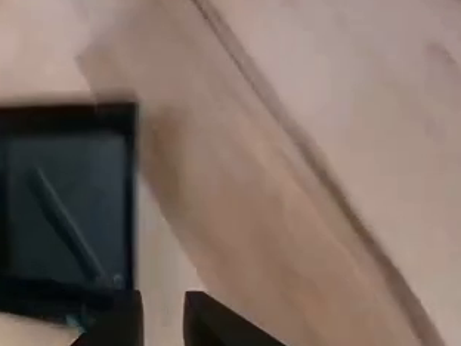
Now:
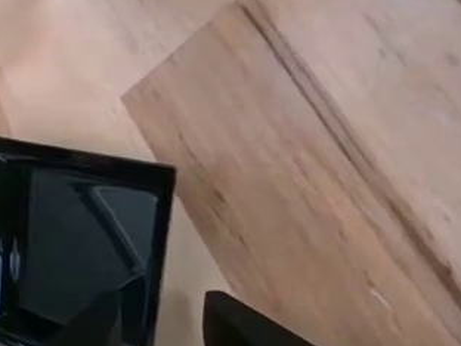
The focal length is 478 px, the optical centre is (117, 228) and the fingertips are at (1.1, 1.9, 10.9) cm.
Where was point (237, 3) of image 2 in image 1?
out of view
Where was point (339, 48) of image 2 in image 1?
[253, 8]
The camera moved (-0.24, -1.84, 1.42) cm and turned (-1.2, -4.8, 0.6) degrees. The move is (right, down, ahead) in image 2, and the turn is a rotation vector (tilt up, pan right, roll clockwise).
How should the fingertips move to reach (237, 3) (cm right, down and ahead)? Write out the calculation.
In image 1: out of view, so can't triangulate
Depth by eye ≈ 10.2 cm
Right of the camera = (x - centre x) * depth / focal length = (237 - 117) * 10.2 / 478 = 2.6 cm
Down from the camera = (y - centre y) * depth / focal length = (3 - 228) * 10.2 / 478 = -4.8 cm
Offset = (right, down, depth) - fingertips = (2.6, -4.8, 10.2) - (1.1, 1.9, 10.9) = (1.5, -6.7, -0.7) cm
Would the fingertips close on that exact spot? no
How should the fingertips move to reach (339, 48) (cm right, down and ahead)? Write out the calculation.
In image 1: (253, 8)
Lens distortion: small
Corrected for the turn = (253, 8) rotated by (1.2, 4.8, -0.6) degrees = (297, -12)
Parallax in y = -12 - 48 = -60 px
Pixels from centre = -12 - 228 = -240 px
Depth = (focal length * move down - pixels from centre * move ahead) / parallax = (478 * (-1.84) - (-240) * 1.42) / (-60) = (-879.52 - (-340.8)) / (-60) = -538.72 / (-60) = 9.0 cm
Right of the camera = (x - centre x) * depth / focal length = (339 - 117) * 9.0 / 478 = 4.2 cm
Down from the camera = (y - centre y) * depth / focal length = (48 - 228) * 9.0 / 478 = -3.4 cm
Offset = (right, down, depth) - fingertips = (4.2, -3.4, 9.0) - (1.1, 1.9, 10.9) = (3.1, -5.3, -1.9) cm
Would the fingertips close on that exact spot? no
